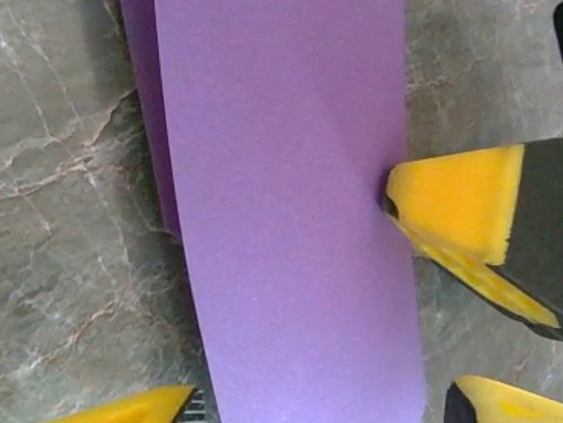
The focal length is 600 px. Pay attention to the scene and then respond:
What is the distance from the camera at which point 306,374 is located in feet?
0.540

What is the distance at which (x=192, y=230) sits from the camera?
0.441 feet

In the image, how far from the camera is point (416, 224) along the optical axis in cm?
17.2

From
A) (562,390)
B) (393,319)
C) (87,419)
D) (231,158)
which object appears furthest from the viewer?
(562,390)

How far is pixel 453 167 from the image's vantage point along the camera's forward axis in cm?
16.8

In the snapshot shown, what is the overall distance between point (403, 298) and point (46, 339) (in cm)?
11.6

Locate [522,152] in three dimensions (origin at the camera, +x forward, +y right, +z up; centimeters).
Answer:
(16.0, 6.6, 1.6)

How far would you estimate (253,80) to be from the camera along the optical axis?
14.2 centimetres

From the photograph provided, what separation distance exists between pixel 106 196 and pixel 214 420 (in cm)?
6.2

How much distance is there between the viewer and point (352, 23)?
167mm

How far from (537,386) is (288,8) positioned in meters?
0.237

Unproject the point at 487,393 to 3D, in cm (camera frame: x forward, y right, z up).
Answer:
(8.3, 2.9, -2.5)

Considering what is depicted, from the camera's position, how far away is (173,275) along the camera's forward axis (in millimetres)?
135

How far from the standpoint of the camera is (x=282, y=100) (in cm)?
14.9

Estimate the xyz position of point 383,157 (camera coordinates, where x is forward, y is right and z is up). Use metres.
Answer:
(0.183, 0.031, 0.017)

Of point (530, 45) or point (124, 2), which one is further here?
point (530, 45)

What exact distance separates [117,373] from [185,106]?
0.189 feet

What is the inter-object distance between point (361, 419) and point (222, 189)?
0.091 m

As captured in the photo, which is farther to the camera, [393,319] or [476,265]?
[393,319]

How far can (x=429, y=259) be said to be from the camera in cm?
20.6

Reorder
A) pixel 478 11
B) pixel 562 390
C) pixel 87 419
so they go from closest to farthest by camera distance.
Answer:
pixel 87 419
pixel 478 11
pixel 562 390

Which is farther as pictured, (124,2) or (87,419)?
(124,2)

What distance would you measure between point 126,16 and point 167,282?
57mm
